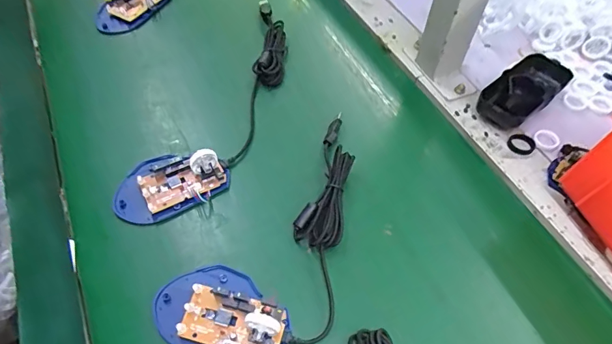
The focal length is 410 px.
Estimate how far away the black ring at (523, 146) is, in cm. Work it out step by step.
Endpoints: (506, 144), (536, 144)
True size ~ 3.0 cm
Size in pixels = 536 - 506 = 30 px
Distance = focal length * true size / size in pixels = 410 * 3.0 / 30 = 41.0 cm
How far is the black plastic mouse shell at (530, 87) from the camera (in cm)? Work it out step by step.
Endpoints: (487, 122), (556, 60)
True size ~ 9.8 cm
Size in pixels = sqrt((556 - 487)**2 + (122 - 60)**2) = 93 px
Distance = focal length * true size / size in pixels = 410 * 9.8 / 93 = 43.2 cm
